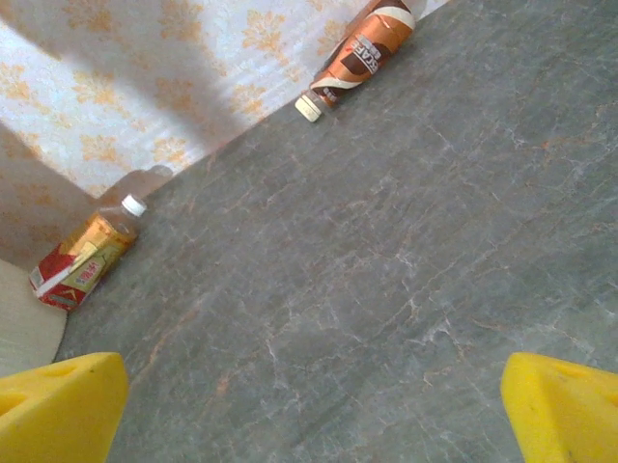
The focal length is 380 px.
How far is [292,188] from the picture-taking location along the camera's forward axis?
441mm

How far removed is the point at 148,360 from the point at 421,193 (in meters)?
0.35

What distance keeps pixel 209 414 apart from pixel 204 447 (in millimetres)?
27

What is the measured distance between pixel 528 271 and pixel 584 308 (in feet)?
0.13

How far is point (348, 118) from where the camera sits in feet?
1.48

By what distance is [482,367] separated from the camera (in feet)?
0.85

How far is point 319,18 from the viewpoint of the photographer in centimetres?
45.5

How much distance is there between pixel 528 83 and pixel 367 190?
0.588ft

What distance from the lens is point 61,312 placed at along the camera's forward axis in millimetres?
535

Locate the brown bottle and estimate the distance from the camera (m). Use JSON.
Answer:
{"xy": [362, 53], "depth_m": 0.427}

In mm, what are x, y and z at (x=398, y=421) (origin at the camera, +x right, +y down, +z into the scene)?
(61, 138, 268)

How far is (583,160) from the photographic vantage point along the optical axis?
0.29 m

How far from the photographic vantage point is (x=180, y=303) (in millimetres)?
441

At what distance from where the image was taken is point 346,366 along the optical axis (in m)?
0.31

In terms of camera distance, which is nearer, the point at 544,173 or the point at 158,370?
the point at 544,173

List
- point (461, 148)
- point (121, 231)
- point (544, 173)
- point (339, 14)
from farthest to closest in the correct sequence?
point (121, 231), point (339, 14), point (461, 148), point (544, 173)

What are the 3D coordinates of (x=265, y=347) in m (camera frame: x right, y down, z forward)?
(-0.045, 0.112, 0.353)

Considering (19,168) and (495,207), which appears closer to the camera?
(495,207)
